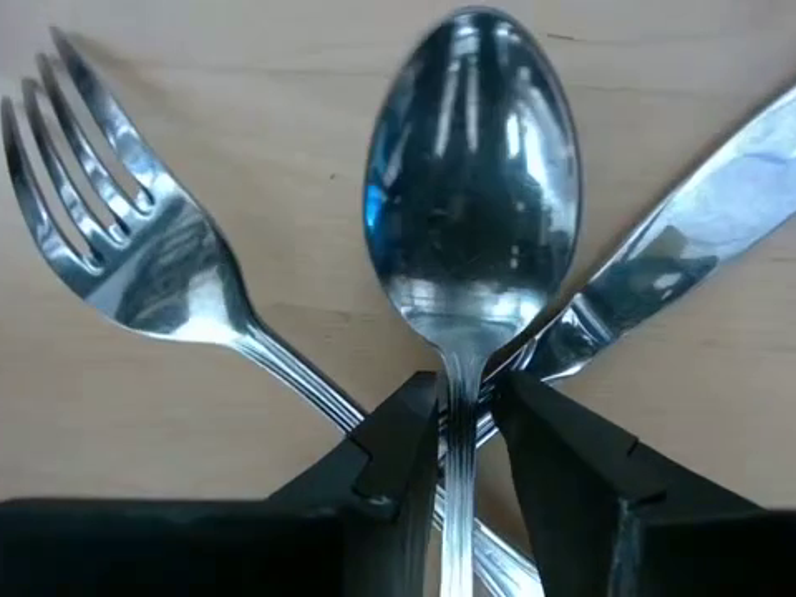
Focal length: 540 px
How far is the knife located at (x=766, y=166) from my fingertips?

7cm

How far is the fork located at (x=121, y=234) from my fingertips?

7cm

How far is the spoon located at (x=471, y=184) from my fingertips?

4cm

